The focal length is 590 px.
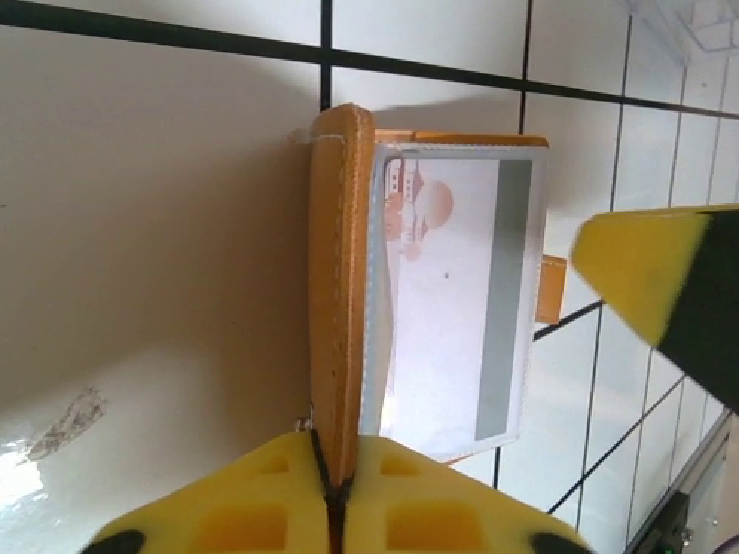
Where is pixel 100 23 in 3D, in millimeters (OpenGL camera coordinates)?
(-46, 44, -96)

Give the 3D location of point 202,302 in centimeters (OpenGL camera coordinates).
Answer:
(-3.5, -0.5, -12.2)

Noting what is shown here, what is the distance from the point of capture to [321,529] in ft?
0.22

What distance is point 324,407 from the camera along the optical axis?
0.09 metres

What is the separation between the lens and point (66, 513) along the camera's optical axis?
10.7 centimetres

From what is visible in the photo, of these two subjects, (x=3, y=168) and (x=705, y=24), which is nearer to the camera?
(x=3, y=168)

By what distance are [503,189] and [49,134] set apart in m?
0.12

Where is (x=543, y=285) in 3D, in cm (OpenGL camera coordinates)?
(5.6, -0.3, -19.4)

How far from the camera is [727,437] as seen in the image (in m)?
0.69

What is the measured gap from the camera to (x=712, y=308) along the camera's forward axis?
0.476ft

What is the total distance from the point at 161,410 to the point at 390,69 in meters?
0.10

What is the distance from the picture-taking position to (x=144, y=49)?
10.2 cm

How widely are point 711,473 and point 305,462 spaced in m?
0.69

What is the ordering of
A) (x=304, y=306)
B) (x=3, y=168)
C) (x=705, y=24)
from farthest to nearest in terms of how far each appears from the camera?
(x=705, y=24)
(x=304, y=306)
(x=3, y=168)

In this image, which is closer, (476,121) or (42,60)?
(42,60)

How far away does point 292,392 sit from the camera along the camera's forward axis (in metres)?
0.15

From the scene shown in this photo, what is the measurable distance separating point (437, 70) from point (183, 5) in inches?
3.33

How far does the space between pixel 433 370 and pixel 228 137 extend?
0.09 m

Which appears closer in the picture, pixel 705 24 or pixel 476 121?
pixel 476 121

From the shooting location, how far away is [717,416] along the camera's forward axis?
623mm

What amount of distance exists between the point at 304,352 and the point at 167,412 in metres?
0.04

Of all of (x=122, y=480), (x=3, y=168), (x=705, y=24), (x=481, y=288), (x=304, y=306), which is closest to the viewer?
(x=3, y=168)

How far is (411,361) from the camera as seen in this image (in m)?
0.16
